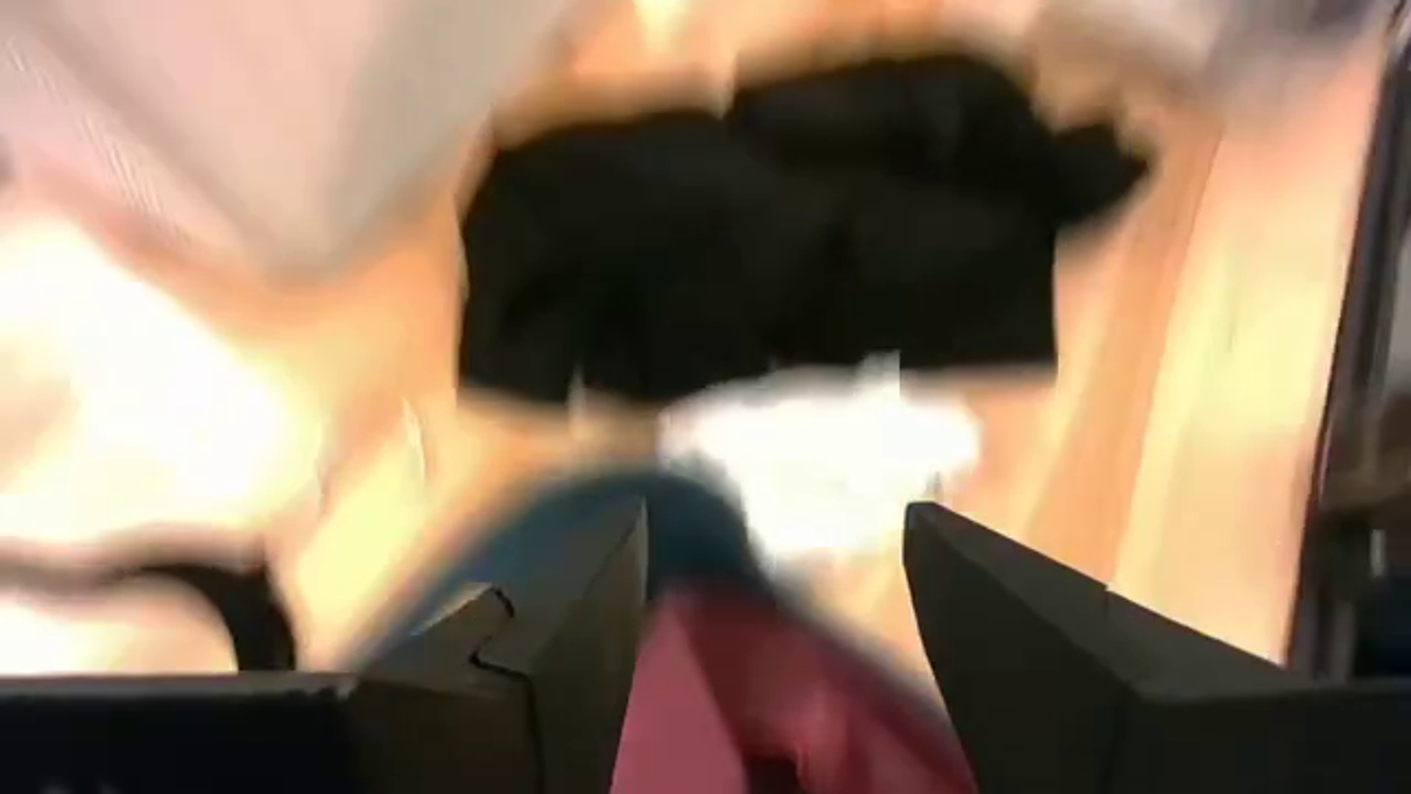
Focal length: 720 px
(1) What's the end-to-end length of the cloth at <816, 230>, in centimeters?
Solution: About 36.2 centimeters.
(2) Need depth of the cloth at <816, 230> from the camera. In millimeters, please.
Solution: Its depth is about 318 millimeters.
